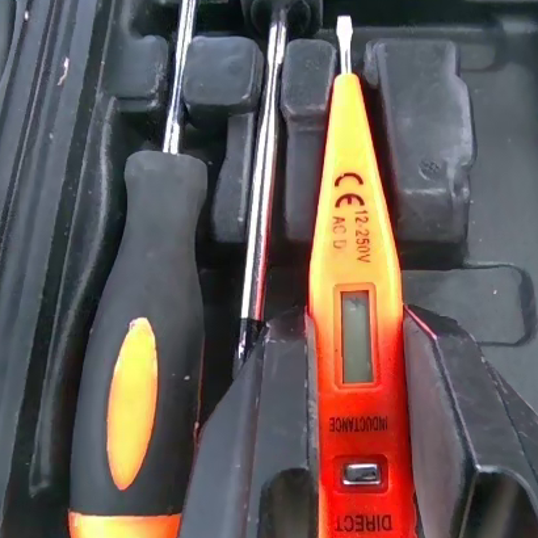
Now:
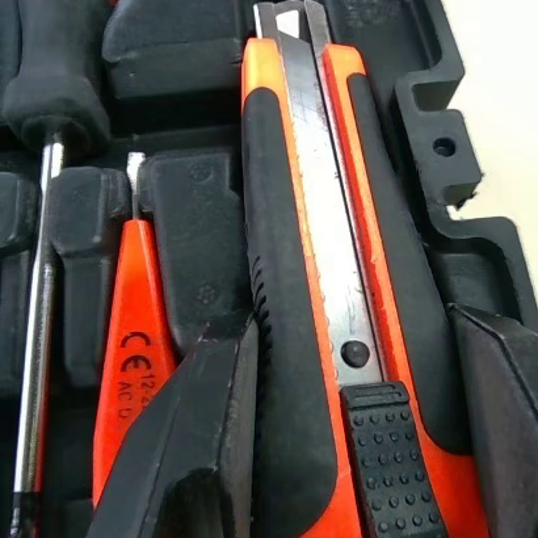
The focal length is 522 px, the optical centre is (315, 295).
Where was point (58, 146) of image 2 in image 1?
[283, 23]
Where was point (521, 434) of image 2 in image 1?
on the gripper
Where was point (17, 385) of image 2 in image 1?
[243, 227]
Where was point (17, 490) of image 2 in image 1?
[244, 316]
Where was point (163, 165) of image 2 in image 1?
[390, 47]
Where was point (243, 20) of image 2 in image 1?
out of view
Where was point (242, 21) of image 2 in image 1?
out of view
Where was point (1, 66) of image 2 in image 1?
out of view
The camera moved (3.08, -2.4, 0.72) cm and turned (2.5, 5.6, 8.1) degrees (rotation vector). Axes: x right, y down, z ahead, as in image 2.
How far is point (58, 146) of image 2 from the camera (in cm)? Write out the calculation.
Match in image 1: (283, 23)
Lens distortion: small
Corrected for the turn = (283, 23) rotated by (-2.5, -5.6, -8.1) degrees = (196, 58)
Shift in x = 196 - 58 = 138 px
Pixels from centre = 196 - 315 = -119 px
Depth = (focal length * move right - pixels from centre * move ahead) / shift = (522 * 3.08 - (-119) * 0.72) / 138 = (1607.76 - (-85.68)) / 138 = 1693.44 / 138 = 12.3 cm
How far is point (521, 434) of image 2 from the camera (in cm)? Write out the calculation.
Match in image 1: it moves with the camera, so can't triangulate
Depth ≈ 7.0 cm
